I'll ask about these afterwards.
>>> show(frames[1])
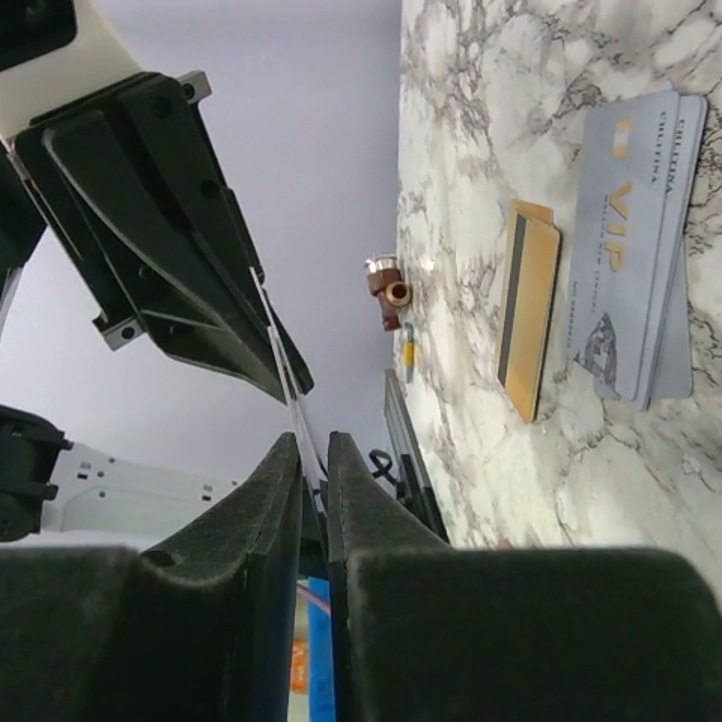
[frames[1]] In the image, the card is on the right.
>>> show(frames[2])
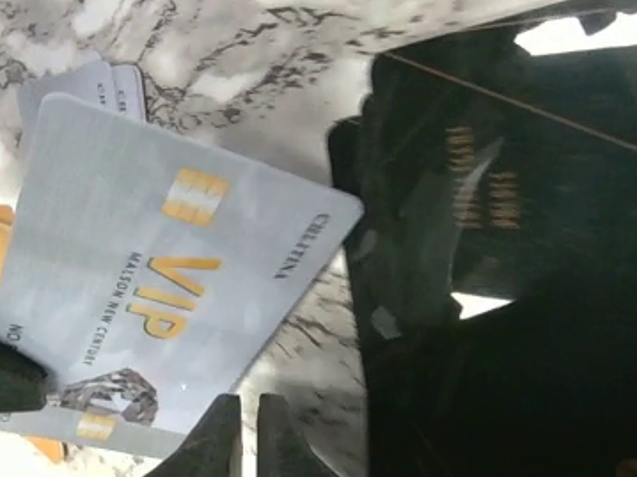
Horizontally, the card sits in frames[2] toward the left.
